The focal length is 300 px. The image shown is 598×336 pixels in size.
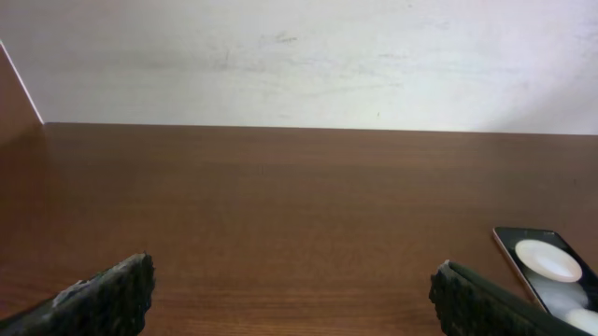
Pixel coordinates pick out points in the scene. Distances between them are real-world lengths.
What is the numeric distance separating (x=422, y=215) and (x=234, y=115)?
40.5cm

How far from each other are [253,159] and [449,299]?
434 millimetres

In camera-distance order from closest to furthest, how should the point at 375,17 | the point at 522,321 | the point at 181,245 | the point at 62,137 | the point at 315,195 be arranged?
the point at 522,321
the point at 181,245
the point at 315,195
the point at 375,17
the point at 62,137

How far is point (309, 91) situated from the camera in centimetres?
58.5

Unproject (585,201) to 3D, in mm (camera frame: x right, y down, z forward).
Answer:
(393, 45, 413)

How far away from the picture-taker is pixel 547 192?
1.408 feet

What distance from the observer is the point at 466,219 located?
1.235 ft

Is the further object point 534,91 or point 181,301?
point 534,91

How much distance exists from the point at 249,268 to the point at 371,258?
0.13 m

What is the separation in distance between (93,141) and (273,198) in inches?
15.13

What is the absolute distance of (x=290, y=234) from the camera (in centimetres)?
35.1

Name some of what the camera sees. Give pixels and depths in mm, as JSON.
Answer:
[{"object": "pale wall", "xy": [299, 56], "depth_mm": 553}]

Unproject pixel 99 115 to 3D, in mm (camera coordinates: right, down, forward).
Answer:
(-415, -111, 624)

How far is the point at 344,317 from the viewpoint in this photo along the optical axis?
10.29 inches

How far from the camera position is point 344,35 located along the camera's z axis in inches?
20.97

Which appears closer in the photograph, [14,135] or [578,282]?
[578,282]

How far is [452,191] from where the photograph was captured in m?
0.43

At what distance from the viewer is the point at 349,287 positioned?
28.9 centimetres
